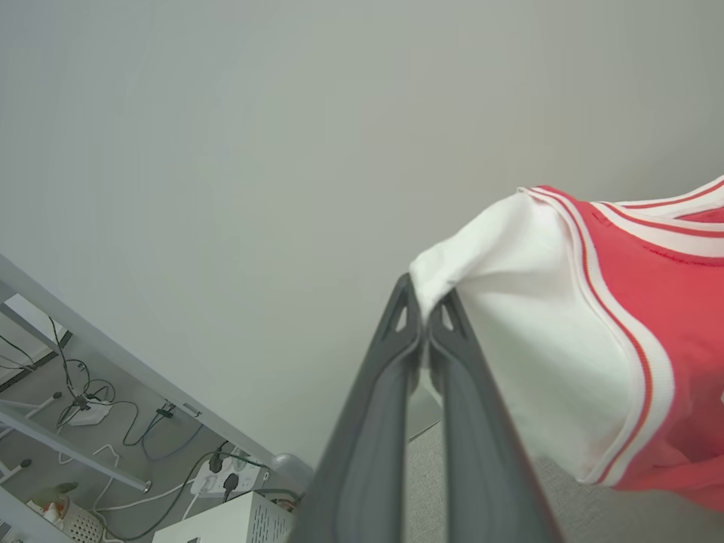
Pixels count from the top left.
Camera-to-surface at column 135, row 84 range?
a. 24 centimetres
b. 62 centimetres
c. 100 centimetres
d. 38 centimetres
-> d
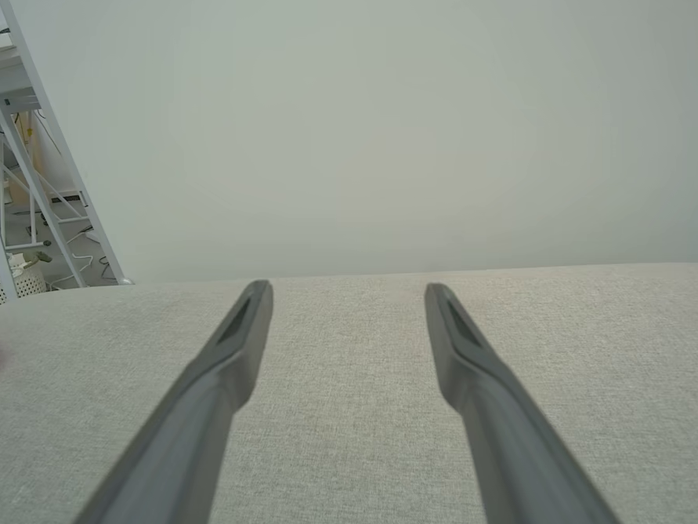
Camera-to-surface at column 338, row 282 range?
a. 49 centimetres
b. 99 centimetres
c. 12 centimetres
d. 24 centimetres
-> a
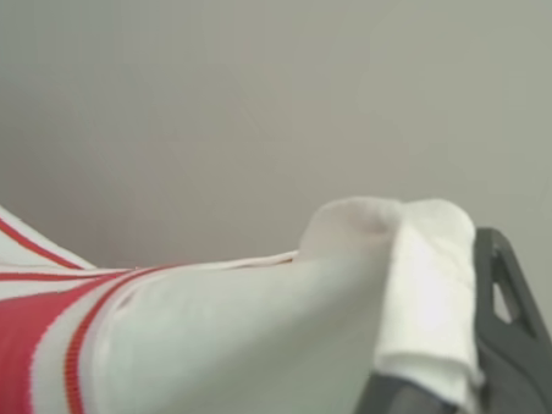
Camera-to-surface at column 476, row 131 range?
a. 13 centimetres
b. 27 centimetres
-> b
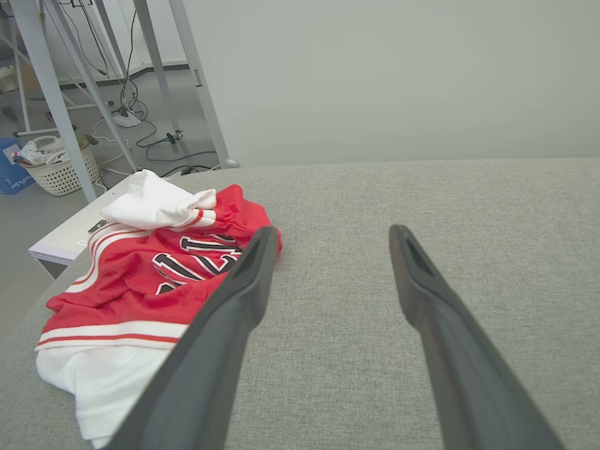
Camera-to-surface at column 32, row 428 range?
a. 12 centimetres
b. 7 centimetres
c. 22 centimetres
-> c
